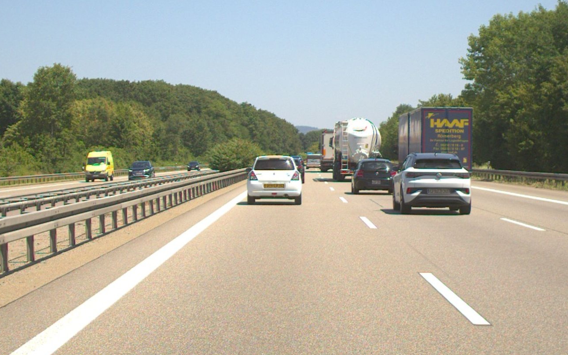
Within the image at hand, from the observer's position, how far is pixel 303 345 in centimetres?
1213

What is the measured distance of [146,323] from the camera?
13.6 metres

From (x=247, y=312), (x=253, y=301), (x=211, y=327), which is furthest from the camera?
(x=253, y=301)

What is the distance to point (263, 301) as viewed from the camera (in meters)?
15.7

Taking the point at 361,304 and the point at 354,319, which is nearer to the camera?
the point at 354,319

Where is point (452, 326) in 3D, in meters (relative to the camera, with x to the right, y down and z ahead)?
(1.51, 1.33, 13.49)

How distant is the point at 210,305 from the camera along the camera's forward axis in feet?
50.3

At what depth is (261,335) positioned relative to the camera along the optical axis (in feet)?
41.9

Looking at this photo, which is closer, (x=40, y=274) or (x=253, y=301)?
(x=253, y=301)

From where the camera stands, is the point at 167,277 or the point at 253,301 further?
the point at 167,277

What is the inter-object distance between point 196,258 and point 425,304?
7.32m

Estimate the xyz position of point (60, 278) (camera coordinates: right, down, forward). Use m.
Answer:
(-2.72, 1.23, 18.42)

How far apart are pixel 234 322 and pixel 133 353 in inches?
88.1

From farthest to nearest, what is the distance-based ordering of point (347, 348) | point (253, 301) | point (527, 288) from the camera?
1. point (527, 288)
2. point (253, 301)
3. point (347, 348)

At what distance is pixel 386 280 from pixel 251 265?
111 inches

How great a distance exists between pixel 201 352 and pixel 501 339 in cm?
263

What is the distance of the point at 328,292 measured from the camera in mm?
16638

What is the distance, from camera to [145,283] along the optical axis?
59.4 feet

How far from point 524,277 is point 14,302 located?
6.84 m

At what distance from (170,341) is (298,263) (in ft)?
28.9

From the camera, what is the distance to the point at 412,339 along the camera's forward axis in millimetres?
12598

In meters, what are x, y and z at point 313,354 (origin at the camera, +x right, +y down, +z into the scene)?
(0.23, 1.35, 11.56)

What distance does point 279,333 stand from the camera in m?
12.9
